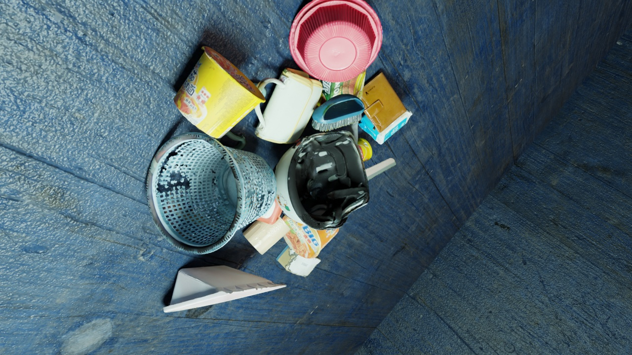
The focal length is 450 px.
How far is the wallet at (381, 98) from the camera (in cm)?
121.8
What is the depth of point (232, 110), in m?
0.94
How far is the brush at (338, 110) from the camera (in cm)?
103.6
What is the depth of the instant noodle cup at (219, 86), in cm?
80.8
